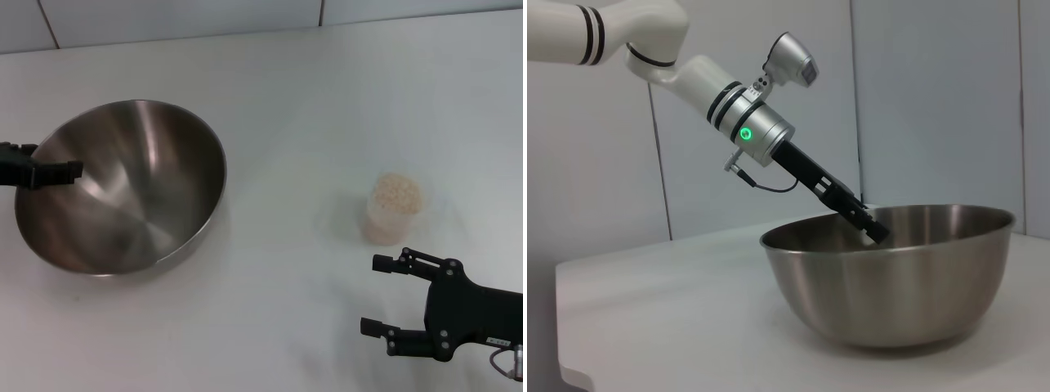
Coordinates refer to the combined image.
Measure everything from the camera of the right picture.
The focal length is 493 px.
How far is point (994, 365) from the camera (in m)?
0.375
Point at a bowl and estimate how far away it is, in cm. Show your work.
Pixel: (894, 286)
Endpoints: (778, 284), (1003, 269)
Size in the image = sqrt((1003 - 778)**2 + (284 - 269)**2) = 225 px
True size ~ 17.8 cm
Depth = focal length * true size / size in the image = 493 * 17.8 / 225 = 39.0 cm
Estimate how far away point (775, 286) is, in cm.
58.4
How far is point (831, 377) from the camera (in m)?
0.381
